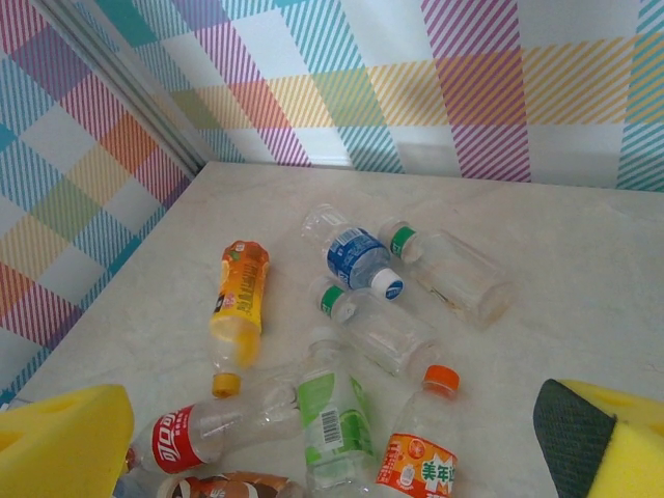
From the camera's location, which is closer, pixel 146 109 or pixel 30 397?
pixel 30 397

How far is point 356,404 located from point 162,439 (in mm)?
207

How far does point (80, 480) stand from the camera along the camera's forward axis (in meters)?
0.076

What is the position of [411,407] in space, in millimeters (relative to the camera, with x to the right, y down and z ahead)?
(73, 136, 353)

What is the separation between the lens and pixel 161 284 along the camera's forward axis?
0.676 meters

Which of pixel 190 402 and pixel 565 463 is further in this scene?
pixel 190 402

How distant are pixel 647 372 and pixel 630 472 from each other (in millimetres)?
341

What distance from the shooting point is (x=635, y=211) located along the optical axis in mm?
412

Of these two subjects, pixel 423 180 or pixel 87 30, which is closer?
pixel 423 180

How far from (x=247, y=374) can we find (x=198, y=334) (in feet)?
0.383

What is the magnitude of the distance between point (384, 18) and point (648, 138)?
0.285m

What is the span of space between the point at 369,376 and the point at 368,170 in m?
0.334

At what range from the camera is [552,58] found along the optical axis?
37.3 centimetres

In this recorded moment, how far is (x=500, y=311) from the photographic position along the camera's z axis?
0.405m

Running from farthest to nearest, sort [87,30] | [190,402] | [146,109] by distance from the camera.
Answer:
[146,109] → [87,30] → [190,402]

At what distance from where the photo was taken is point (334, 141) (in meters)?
0.625

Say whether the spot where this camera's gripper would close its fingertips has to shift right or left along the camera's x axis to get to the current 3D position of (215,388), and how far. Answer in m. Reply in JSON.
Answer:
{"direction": "left", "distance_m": 0.124}

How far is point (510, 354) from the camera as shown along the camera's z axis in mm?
379

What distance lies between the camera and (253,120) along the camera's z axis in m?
0.684

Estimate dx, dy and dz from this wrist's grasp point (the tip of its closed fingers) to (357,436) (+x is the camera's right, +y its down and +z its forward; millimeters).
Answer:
(24, 122, 250)

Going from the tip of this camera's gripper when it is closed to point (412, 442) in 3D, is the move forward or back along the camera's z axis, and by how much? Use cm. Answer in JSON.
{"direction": "forward", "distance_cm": 22.5}

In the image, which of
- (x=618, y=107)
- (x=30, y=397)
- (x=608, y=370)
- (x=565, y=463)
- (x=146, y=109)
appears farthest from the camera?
(x=146, y=109)

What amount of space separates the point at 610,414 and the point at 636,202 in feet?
1.458

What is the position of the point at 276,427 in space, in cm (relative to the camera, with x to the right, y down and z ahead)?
(-5.0, 17.4, 39.7)

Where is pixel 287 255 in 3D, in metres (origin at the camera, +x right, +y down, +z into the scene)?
(-0.057, 0.008, 0.589)

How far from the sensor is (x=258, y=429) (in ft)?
1.306

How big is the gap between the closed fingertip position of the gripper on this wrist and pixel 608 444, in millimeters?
53
